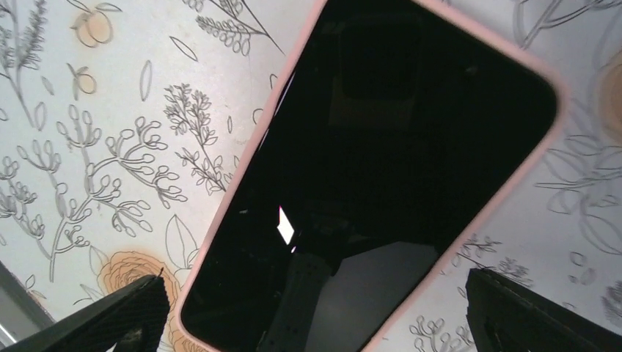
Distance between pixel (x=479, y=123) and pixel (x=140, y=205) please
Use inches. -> Close to 5.0 inches.
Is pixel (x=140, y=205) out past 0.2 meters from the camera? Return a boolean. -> False
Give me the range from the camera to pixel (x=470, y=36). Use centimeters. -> Maybe 9.0 centimeters.
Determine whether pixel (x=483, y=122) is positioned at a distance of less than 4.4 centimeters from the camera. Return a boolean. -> False
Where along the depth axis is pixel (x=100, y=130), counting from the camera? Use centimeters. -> Close to 11.7 centimeters.
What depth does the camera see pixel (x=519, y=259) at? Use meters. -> Maybe 0.113 meters.
